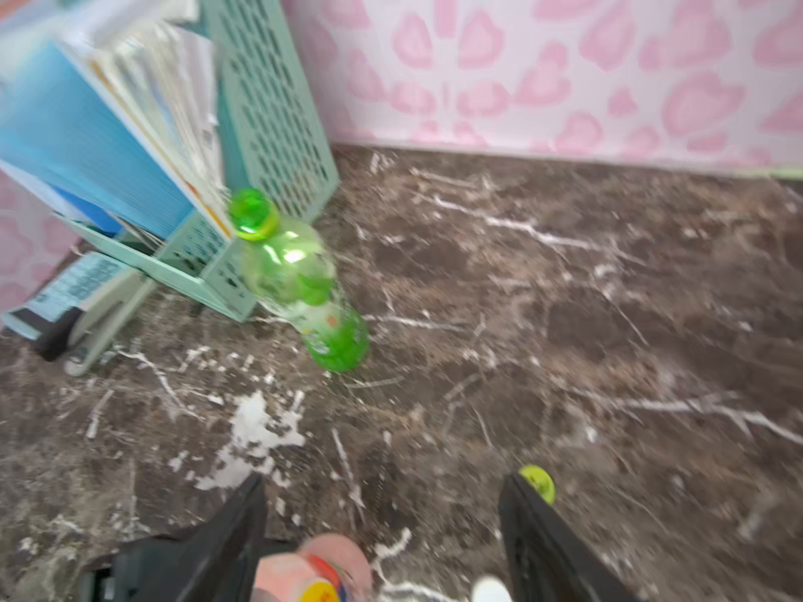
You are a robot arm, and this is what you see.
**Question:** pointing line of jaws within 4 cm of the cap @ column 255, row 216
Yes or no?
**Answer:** no

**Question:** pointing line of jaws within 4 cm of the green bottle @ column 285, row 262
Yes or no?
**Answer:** no

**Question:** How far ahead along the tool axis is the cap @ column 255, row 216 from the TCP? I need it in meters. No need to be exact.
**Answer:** 0.15 m

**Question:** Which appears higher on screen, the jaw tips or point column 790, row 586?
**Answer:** the jaw tips

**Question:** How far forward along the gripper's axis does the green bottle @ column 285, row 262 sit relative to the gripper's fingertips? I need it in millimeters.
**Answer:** 160 mm

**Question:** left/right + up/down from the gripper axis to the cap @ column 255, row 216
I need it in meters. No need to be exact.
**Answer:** left by 0.08 m and up by 0.04 m

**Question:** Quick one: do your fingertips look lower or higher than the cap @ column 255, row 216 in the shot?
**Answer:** lower

